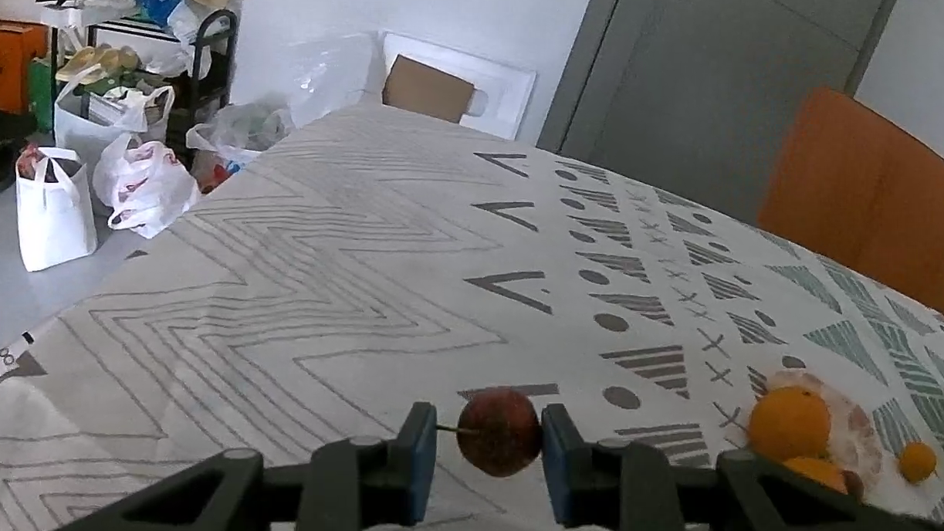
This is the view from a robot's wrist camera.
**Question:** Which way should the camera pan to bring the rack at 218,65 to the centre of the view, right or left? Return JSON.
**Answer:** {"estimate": "left"}

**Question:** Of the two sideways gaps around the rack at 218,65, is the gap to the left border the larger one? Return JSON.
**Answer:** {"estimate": "no"}

